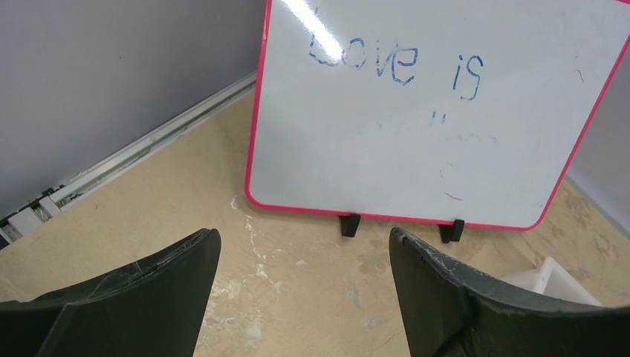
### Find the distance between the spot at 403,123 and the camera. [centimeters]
35.9cm

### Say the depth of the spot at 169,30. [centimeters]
34.2cm

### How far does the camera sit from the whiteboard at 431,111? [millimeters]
358mm

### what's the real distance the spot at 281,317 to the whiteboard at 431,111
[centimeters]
28.4cm

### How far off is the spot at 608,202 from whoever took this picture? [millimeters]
582mm

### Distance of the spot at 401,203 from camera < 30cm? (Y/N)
N

